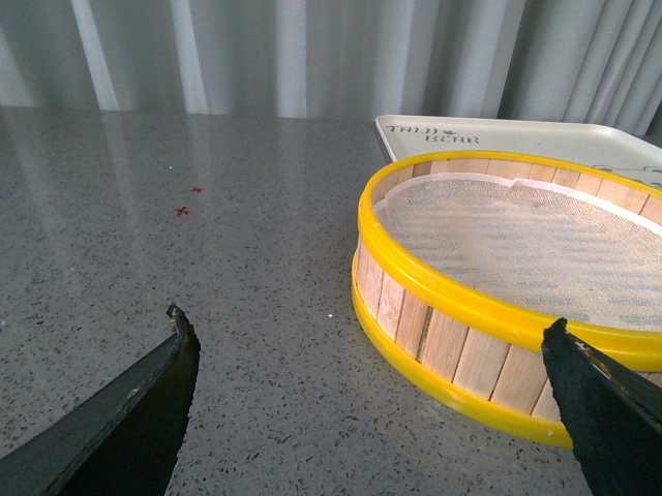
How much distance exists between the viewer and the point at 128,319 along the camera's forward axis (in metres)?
0.247

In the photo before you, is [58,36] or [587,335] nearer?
[587,335]

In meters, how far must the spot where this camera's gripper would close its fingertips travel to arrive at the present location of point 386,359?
0.133

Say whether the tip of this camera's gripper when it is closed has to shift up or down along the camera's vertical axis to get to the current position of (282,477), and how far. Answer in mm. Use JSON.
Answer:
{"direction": "down", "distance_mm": 71}

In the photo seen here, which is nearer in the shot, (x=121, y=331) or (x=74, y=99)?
(x=121, y=331)

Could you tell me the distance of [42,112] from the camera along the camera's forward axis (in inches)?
25.09

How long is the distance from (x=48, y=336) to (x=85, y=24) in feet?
1.793

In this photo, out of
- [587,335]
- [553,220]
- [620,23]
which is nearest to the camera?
[587,335]

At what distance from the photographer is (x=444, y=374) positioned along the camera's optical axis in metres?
0.199

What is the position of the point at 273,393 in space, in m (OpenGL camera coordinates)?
(-0.029, -0.069, -0.206)

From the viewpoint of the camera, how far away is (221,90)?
25.50 inches

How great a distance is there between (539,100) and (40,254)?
70.6cm

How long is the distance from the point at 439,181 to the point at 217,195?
0.208m

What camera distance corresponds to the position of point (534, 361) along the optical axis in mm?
169

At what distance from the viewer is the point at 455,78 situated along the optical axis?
658mm

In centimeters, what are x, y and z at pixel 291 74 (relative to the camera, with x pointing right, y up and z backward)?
(-6.1, 27.7, -63.3)

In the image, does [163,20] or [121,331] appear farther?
[163,20]

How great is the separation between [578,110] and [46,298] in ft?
2.486

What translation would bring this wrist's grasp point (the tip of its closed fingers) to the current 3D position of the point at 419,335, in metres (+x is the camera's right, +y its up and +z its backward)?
(0.034, -0.018, -0.099)

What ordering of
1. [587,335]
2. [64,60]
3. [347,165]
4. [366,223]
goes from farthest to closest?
1. [64,60]
2. [347,165]
3. [366,223]
4. [587,335]

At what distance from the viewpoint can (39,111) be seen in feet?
2.106

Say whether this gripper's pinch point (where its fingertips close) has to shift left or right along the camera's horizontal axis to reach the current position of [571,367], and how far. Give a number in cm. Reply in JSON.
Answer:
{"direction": "right", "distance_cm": 4.3}

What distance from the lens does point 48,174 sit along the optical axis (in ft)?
1.418

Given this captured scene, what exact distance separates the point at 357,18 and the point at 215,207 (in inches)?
16.08

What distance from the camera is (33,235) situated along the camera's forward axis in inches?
12.81

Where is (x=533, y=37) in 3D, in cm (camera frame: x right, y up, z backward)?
(31.1, 33.4, -62.8)

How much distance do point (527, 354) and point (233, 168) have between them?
375mm
